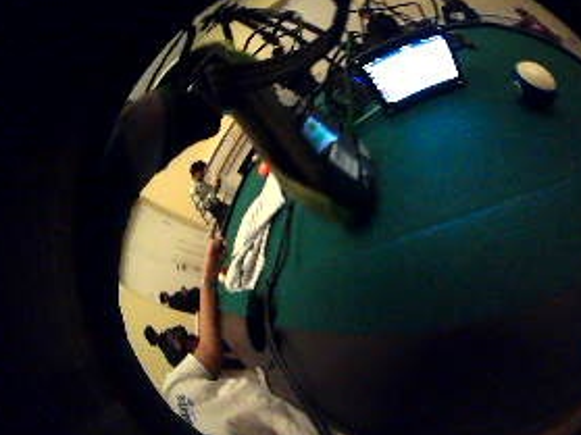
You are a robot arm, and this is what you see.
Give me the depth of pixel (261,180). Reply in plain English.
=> Somewhere near 655 mm.
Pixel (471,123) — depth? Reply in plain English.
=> 82 mm, roughly.
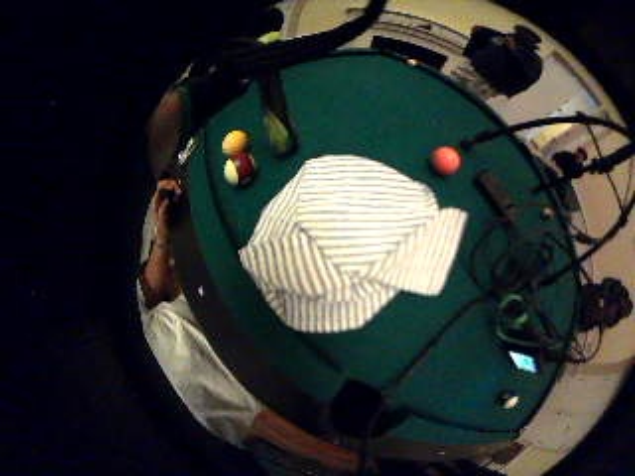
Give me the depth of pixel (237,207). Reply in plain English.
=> Somewhere near 214 mm.
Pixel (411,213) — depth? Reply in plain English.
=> 247 mm, roughly.
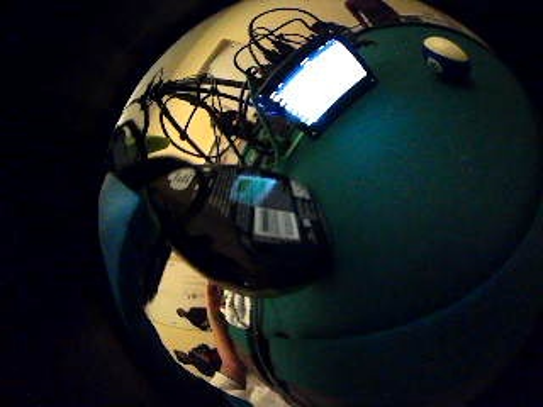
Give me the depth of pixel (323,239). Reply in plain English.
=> Somewhere near 121 mm.
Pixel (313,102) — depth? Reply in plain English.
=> 146 mm, roughly.
